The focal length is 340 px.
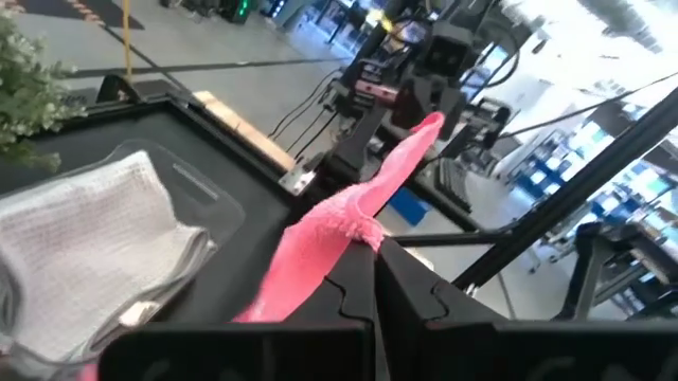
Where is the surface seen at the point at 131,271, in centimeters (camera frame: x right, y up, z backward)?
(-22.3, -8.2, -36.1)

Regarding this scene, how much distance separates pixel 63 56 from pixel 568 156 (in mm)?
5468

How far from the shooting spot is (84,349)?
0.924 feet

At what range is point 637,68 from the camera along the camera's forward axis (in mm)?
4277

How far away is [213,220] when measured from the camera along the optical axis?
486mm

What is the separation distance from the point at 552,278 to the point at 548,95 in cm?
249.8

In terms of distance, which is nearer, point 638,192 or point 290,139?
point 290,139

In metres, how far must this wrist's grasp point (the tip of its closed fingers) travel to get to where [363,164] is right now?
0.585

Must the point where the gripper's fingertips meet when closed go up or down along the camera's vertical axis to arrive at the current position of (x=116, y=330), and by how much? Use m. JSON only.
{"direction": "down", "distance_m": 0.103}

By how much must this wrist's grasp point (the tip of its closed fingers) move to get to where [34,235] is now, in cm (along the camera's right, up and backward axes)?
(-27.5, -1.7, -18.3)

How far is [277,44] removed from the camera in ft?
16.660

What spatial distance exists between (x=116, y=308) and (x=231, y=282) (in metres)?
0.178

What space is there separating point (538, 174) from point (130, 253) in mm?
5402

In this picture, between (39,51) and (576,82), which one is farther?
(576,82)

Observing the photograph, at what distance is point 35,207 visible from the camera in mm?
293

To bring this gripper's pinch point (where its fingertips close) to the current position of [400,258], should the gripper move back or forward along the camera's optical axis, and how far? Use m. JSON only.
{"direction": "back", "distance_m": 0.023}

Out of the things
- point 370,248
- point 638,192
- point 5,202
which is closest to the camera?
point 370,248

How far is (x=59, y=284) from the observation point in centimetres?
30.5

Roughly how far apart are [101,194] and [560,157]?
545.9 centimetres

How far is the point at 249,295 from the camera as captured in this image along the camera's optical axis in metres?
0.483

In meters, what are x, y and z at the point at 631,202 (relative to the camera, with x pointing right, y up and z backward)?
(3.554, -0.108, -4.154)

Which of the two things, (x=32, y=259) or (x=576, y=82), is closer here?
(x=32, y=259)

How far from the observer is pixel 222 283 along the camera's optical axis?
0.474 metres

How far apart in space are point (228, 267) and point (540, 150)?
5.262 m

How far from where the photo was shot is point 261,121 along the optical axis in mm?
3040

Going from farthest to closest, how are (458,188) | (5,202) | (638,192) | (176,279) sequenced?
(638,192) → (458,188) → (176,279) → (5,202)

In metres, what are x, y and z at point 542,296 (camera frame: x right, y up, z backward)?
(2.135, -1.094, -3.611)
